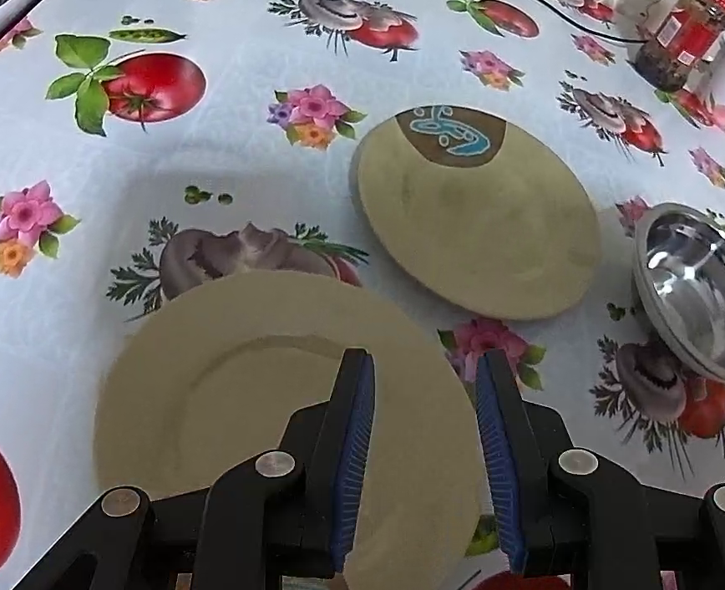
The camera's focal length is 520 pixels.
1. Work out how far the point at (683, 583) is from the camera's viewpoint.
[A] 0.009 meters
[B] 0.064 meters
[C] 0.018 meters
[D] 0.033 meters
B
2. Checking: how far is the point at (539, 502) from my camera right now?
[A] 0.113 meters
[B] 0.170 meters
[C] 0.074 meters
[D] 0.049 meters
C
3. Estimate the camera's range to the point at (311, 40).
[A] 1.104 meters
[B] 0.609 meters
[C] 0.336 meters
C
4. how far between the point at (532, 434) and the point at (539, 502)
0.017 meters
5. Tell me the distance from the viewpoint to the point at (532, 434).
[A] 0.051 meters
[B] 0.089 meters
B
6. Distance of the point at (242, 542) from the lens?
[A] 0.071 meters
[B] 0.016 meters
[C] 0.033 meters
[D] 0.151 meters
A
7. I need to know: is the point at (97, 433) nearer the camera than the point at (412, 383) is?
[A] No
[B] Yes
B
